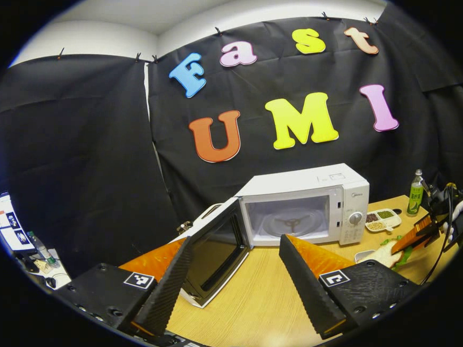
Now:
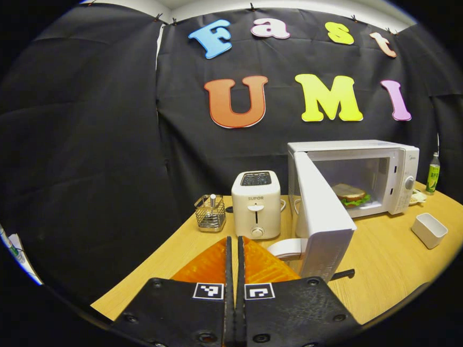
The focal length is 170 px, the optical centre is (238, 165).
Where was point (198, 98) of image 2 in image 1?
[186, 137]
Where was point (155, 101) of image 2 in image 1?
[153, 142]
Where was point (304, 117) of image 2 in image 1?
[276, 146]
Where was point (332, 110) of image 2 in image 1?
[303, 134]
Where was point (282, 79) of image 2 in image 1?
[253, 110]
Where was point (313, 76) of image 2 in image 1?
[283, 100]
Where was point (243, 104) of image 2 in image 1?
[222, 139]
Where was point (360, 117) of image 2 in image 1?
[336, 136]
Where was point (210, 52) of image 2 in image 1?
[189, 91]
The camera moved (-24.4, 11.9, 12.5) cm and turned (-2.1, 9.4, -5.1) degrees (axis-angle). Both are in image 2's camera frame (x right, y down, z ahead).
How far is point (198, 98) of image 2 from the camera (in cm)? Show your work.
In image 1: (186, 137)
Lens distortion: too large to triangulate
Estimated depth: about 74.3 cm
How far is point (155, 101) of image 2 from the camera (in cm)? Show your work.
In image 1: (153, 142)
Lens distortion: too large to triangulate
Estimated depth: about 71.4 cm
